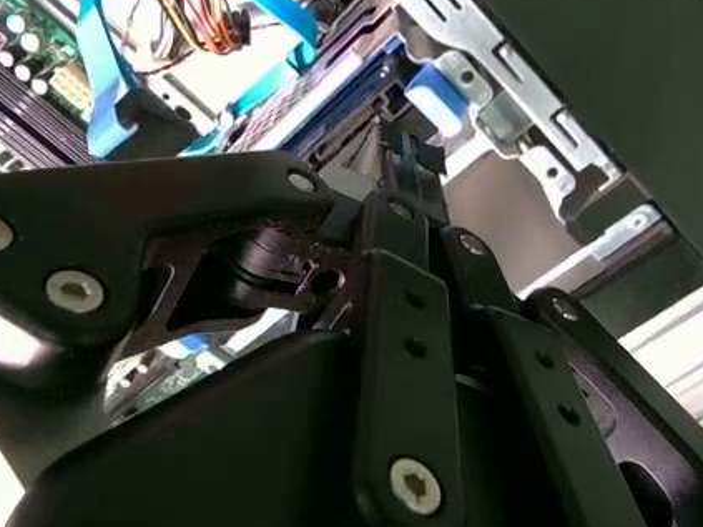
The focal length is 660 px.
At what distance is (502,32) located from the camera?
0.475ft

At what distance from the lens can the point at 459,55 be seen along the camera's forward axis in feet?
0.519

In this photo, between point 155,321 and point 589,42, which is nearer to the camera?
point 155,321

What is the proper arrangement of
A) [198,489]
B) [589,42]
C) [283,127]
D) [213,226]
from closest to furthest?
[198,489], [213,226], [589,42], [283,127]

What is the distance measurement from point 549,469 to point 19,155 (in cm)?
32.4

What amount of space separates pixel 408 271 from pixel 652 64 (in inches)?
3.44

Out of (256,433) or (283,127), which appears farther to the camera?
(283,127)

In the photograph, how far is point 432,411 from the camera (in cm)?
7.6

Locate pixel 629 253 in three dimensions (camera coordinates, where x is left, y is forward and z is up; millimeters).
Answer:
(-73, 173, 3)

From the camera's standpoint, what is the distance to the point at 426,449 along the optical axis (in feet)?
0.230

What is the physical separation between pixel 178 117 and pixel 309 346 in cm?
6.2

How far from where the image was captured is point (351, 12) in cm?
24.1

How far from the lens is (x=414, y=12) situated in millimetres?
145

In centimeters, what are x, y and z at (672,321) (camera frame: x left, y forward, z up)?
(-19.3, 39.5, -3.5)

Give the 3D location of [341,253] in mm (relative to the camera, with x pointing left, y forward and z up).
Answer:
(2, 115, 2)

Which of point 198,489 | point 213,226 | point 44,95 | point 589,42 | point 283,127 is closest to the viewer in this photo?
point 198,489

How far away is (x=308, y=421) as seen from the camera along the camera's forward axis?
76mm

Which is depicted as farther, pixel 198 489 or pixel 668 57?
pixel 668 57

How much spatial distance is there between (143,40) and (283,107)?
144mm

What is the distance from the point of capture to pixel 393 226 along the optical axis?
11.6 centimetres

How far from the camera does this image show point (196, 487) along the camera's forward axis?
0.063 m

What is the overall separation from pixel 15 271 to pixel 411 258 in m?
0.061

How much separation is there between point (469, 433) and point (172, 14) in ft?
0.669
